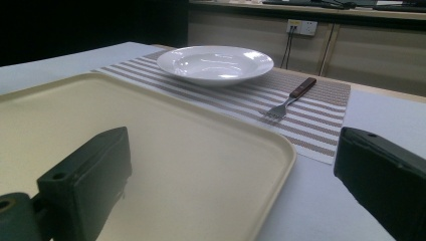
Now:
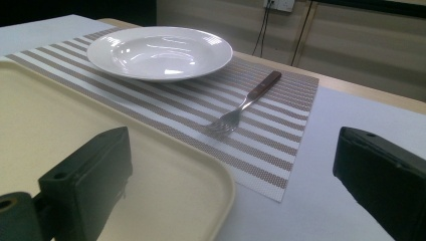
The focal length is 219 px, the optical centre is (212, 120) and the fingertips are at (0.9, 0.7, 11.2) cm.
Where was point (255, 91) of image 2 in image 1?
[296, 91]
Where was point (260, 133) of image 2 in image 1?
[305, 121]
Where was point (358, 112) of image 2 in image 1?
[392, 108]
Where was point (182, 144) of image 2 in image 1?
[245, 124]
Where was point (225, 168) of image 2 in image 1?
[284, 139]
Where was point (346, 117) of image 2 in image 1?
[382, 112]
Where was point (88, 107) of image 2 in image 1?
[164, 103]
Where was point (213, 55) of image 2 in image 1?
[256, 66]
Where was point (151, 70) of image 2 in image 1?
[206, 77]
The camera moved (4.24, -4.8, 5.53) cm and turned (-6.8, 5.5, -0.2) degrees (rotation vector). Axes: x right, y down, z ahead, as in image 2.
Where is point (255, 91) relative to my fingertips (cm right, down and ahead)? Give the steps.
Same point in image 1: (296, 91)
Lens distortion: small
Corrected for the turn = (296, 91) rotated by (6.8, -5.5, 0.2) degrees = (274, 66)
Disparity in y = 66 - 91 = -25 px
Pixels from centre = 66 - 120 = -54 px
Depth = (focal length * move down - pixels from centre * move ahead) / disparity = (219 * (-4.8) - (-54) * 5.53) / (-25) = (-1051.2 - (-298.62)) / (-25) = -752.58 / (-25) = 30.1 cm
Right of the camera = (x - centre x) * depth / focal length = (255 - 212) * 30.1 / 219 = 5.9 cm
Down from the camera = (y - centre y) * depth / focal length = (91 - 120) * 30.1 / 219 = -4.0 cm
Offset = (right, down, depth) - fingertips = (5.9, -4.0, 30.1) - (0.9, 0.7, 11.2) = (5.0, -4.7, 18.9) cm
Is that point where the fingertips would close? no
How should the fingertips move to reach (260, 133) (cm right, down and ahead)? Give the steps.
Same point in image 1: (305, 121)
Lens distortion: small
Corrected for the turn = (305, 121) rotated by (6.8, -5.5, 0.2) degrees = (282, 96)
Disparity in y = 96 - 133 = -37 px
Pixels from centre = 96 - 120 = -24 px
Depth = (focal length * move down - pixels from centre * move ahead) / disparity = (219 * (-4.8) - (-24) * 5.53) / (-37) = (-1051.2 - (-132.72)) / (-37) = -918.48 / (-37) = 24.8 cm
Right of the camera = (x - centre x) * depth / focal length = (260 - 212) * 24.8 / 219 = 5.4 cm
Down from the camera = (y - centre y) * depth / focal length = (133 - 120) * 24.8 / 219 = 1.5 cm
Offset = (right, down, depth) - fingertips = (5.4, 1.5, 24.8) - (0.9, 0.7, 11.2) = (4.5, 0.8, 13.6) cm
Is that point where the fingertips would close? no
